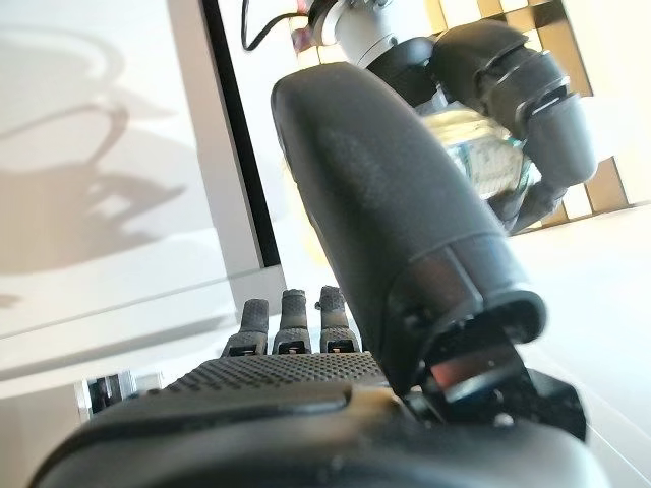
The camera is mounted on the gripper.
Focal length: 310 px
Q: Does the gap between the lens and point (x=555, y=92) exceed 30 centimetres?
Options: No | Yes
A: No
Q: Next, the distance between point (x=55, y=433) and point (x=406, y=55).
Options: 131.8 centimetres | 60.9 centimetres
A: 60.9 centimetres
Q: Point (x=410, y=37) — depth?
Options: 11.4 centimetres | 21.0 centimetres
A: 21.0 centimetres
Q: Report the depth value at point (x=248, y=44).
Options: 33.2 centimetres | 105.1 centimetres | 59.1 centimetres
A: 33.2 centimetres
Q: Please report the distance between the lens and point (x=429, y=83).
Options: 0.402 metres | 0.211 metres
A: 0.211 metres
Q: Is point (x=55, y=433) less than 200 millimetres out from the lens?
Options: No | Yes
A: No
